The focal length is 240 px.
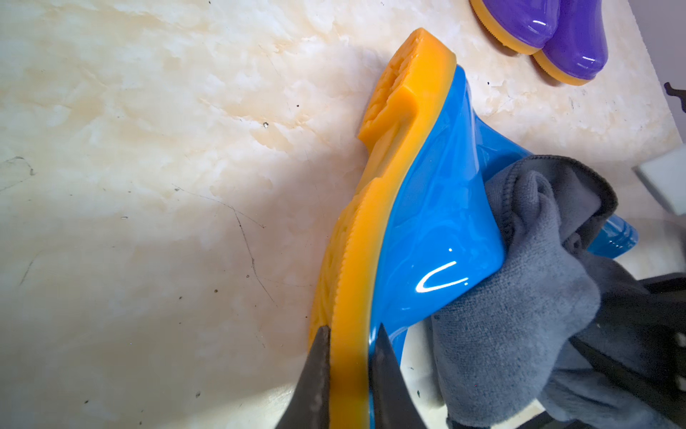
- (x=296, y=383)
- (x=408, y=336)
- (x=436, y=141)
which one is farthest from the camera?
(x=408, y=336)

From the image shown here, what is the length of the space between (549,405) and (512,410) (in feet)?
0.210

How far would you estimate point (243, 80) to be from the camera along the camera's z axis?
0.161 m

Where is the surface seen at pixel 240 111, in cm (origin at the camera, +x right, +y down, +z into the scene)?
(-6.8, -5.8, 15.6)

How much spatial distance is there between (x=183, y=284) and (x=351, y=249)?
104mm

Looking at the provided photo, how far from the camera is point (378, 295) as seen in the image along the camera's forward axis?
81 millimetres

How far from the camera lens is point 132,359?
0.117m

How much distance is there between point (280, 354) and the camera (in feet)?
0.451

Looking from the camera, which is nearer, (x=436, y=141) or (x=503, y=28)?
(x=436, y=141)

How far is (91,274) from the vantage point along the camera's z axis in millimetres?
118

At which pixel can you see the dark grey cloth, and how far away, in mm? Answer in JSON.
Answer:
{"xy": [520, 297], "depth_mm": 124}

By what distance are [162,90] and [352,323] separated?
0.165m

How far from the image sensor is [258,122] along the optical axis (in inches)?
6.24

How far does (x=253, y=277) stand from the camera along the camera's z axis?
0.461ft

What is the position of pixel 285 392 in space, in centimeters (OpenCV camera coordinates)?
(-3.4, 9.8, 13.5)

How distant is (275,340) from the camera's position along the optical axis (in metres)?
0.138

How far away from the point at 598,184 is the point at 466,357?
0.152m

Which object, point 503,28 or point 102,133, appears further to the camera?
point 503,28
